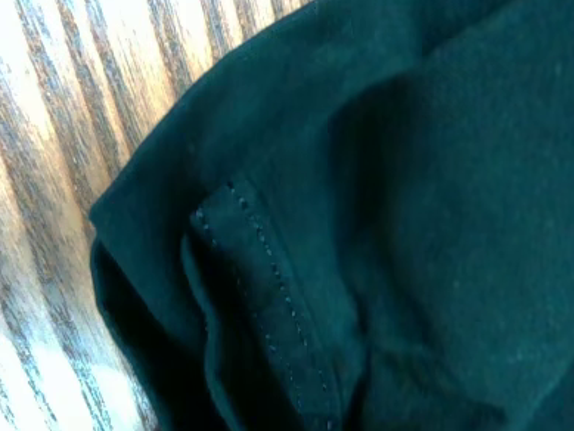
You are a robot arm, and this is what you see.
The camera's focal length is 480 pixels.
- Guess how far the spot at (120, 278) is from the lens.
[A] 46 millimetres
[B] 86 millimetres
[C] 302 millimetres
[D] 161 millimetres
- B
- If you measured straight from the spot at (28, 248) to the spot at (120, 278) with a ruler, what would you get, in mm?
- 17 millimetres
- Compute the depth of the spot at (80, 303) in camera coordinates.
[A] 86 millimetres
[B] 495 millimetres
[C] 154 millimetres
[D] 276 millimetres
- A
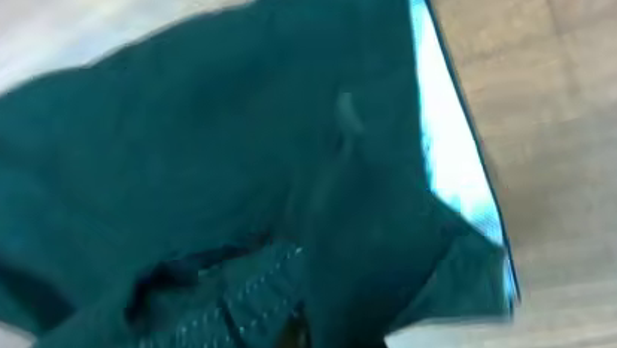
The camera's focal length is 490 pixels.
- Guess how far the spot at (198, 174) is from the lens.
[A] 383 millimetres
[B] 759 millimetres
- A
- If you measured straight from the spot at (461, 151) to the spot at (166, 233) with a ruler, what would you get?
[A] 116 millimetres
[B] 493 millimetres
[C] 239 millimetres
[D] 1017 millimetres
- C
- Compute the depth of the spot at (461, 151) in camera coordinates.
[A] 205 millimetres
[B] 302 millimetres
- B
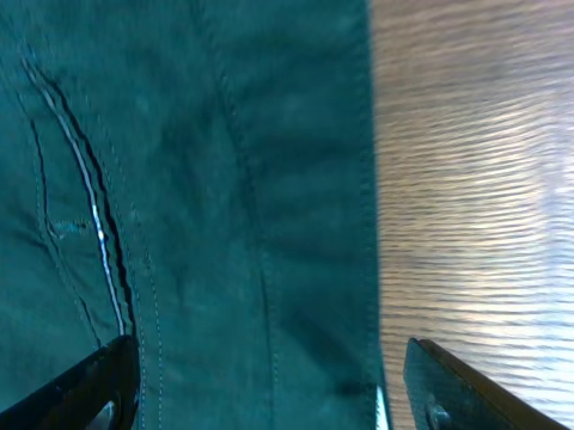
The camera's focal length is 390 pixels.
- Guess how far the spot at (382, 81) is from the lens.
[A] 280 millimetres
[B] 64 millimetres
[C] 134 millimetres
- C
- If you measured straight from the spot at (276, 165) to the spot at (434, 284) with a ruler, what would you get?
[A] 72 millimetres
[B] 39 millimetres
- A
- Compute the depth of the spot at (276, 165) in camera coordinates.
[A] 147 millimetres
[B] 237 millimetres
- A
